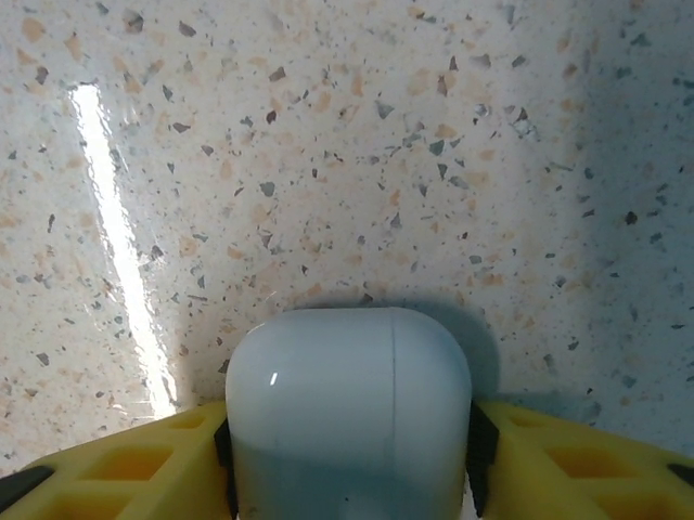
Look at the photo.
Along the viewing direction, how far away is the speckled worktop at (x=326, y=164)?

~7.9 centimeters.

What depth does the camera see the charging case at (x=347, y=397) at?

~7.0 centimeters.

Range to the spot at pixel (x=607, y=325)?

~8.6 centimeters.

Determine whether the spot at pixel (x=291, y=354) or the spot at pixel (x=8, y=397) is closer to the camera.

The spot at pixel (x=291, y=354).

please estimate depth for the spot at pixel (x=188, y=362)

~9.0 centimeters.

Give an estimate of the distance between the speckled worktop at (x=326, y=164) and the charging case at (x=347, y=397).

~4.2 centimeters.

